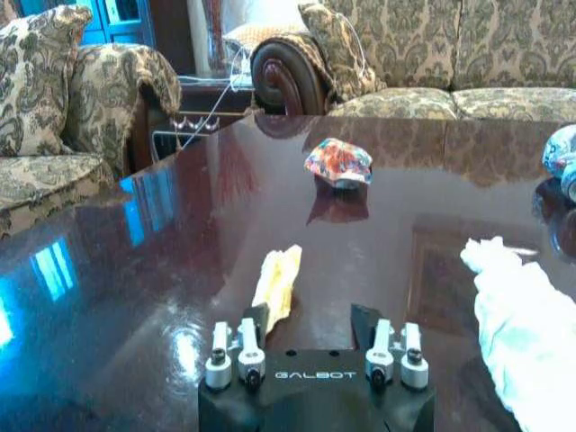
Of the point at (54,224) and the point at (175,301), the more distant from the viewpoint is the point at (54,224).
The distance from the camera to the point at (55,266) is 30 centimeters.
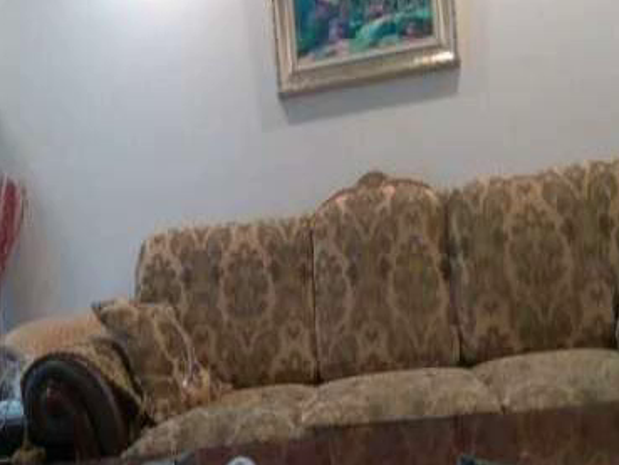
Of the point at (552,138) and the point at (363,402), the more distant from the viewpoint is the point at (552,138).
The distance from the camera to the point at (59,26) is 261 centimeters.
